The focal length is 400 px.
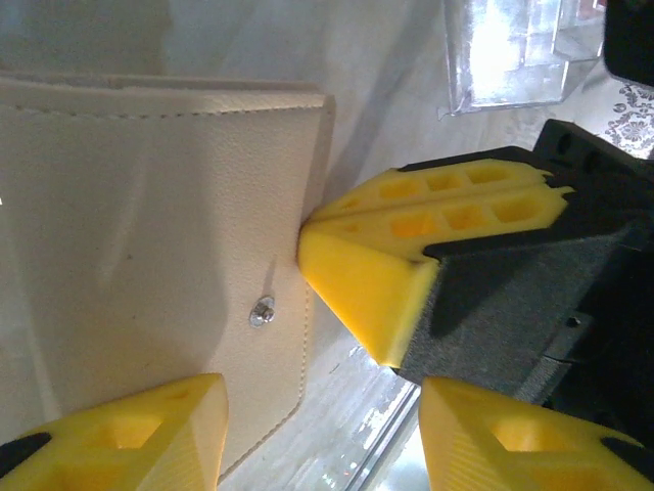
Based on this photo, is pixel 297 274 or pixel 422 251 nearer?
pixel 422 251

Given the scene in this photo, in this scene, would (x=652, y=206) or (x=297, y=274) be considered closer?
(x=652, y=206)

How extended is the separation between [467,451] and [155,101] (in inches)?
3.00

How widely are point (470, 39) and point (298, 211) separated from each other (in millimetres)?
140

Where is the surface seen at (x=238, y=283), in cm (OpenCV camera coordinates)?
(-1.9, 0.8, 9.4)

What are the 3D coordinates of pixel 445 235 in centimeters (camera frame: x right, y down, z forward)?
(2.8, -0.3, 8.9)

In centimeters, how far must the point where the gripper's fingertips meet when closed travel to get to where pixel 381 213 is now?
4.6

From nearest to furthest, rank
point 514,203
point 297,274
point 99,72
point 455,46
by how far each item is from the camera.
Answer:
point 99,72
point 514,203
point 297,274
point 455,46

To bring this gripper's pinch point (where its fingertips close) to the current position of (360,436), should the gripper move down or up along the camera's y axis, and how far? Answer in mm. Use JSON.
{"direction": "down", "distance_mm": 88}

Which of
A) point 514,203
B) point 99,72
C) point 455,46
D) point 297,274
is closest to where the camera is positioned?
point 99,72

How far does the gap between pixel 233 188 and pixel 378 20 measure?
8.6 cm

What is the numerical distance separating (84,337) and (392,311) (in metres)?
0.061

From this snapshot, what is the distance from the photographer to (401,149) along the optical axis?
0.566 feet

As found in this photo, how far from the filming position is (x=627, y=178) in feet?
0.322

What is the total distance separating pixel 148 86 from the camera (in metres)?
0.078

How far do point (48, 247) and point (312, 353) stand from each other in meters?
0.124

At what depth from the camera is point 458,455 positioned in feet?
0.231

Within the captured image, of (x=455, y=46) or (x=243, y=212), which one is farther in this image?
(x=455, y=46)

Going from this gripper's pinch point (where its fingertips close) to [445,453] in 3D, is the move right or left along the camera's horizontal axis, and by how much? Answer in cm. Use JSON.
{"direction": "right", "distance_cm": 2.3}

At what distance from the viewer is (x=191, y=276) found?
8.2cm

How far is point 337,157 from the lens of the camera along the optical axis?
13.7 centimetres

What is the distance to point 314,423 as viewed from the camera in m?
0.196

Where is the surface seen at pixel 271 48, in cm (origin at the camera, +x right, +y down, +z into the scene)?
(-1.2, -5.0, 10.0)

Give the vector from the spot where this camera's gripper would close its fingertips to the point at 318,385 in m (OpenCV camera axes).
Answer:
(-0.002, 0.029, 0.092)

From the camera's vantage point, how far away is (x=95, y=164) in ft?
0.198

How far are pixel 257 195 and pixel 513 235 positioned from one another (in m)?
0.055

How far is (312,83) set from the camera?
0.378 ft
